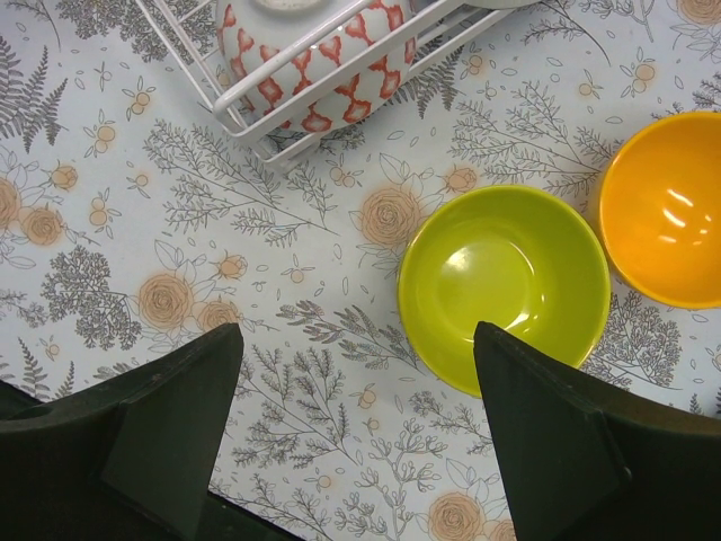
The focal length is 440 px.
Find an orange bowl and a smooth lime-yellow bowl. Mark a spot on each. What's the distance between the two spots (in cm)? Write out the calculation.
Orange bowl: pixel (659, 211), depth ≈ 28.7 cm
Smooth lime-yellow bowl: pixel (507, 256), depth ≈ 27.4 cm
Difference across the image ≈ 10.9 cm
Depth difference = 28.7 − 27.4 = 1.3 cm
Distance = √(difference across the image² + depth difference²) = √(10.9² + 1.3²) = 11.0 cm
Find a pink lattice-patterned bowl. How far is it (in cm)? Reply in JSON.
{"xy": [256, 28], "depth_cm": 21.2}
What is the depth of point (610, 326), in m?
0.307
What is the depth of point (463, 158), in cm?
30.8
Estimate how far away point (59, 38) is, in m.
0.317
